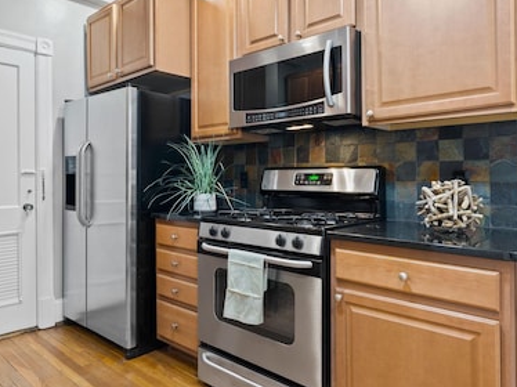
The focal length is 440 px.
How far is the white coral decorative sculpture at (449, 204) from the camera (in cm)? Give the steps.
Endpoints: (415, 204), (483, 204)
True size ~ 27.5 cm
Size in pixels = 483 - 415 = 68 px
Depth = focal length * true size / size in pixels = 440 * 27.5 / 68 = 177.9 cm
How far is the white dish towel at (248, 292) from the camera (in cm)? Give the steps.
Endpoints: (248, 251), (242, 323)
True size ~ 34.1 cm
Size in pixels = sqrt((248 - 242)**2 + (323 - 251)**2) = 72 px
Depth = focal length * true size / size in pixels = 440 * 34.1 / 72 = 208.4 cm
